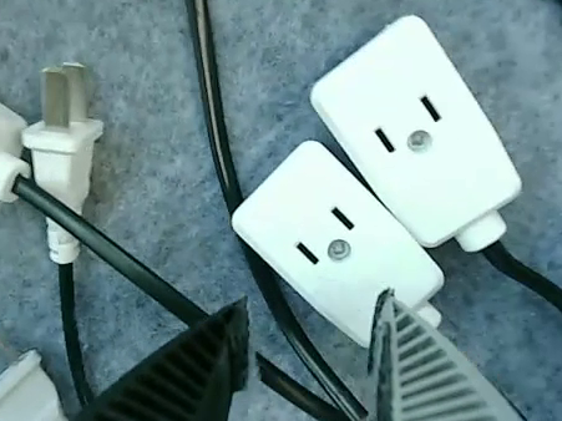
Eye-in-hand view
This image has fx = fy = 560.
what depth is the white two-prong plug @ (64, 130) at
Maybe 169 millimetres.
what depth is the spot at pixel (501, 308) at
Maybe 170 millimetres.
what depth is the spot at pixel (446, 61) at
Maybe 150 millimetres.
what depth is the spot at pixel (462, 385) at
Maybe 98 millimetres.
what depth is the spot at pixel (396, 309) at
Maybe 125 millimetres.
